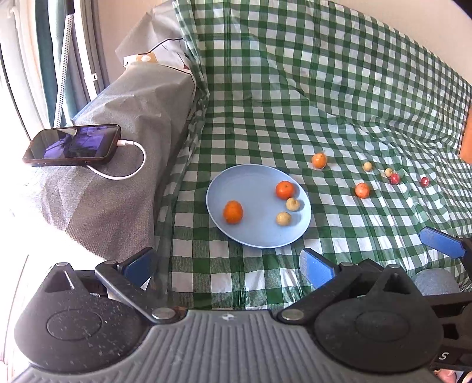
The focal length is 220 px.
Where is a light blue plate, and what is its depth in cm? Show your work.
Pixel: (248, 184)
Opposite edges: (207, 193), (310, 219)
Apparent span = √((310 - 207)² + (219 - 193)²) = 106 px
Physical span ≈ 19.3 cm
Distance = focal length · physical span / apparent span = 220 · 19.3 / 106 = 40.1 cm
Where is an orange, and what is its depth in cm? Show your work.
Pixel: (233, 209)
Opposite edges: (232, 200), (232, 224)
Apparent span = 224 - 200 = 24 px
Physical span ≈ 4.0 cm
Distance = focal length · physical span / apparent span = 220 · 4.0 / 24 = 36.7 cm
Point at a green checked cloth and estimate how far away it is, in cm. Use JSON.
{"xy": [295, 80], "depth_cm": 60.6}
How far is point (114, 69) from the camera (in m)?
0.783
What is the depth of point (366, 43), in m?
0.508
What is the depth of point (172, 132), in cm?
42.3
